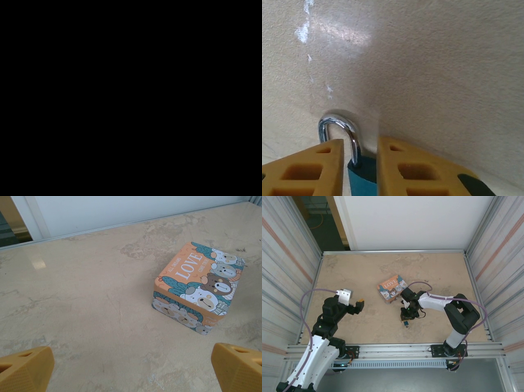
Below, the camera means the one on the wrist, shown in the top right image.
To be aimed dead at the padlock seen at (363, 183), I should move in my camera view down.
Centering the tool tip on the padlock seen at (363, 183) calls for a sideways translation of 0.1 cm right.
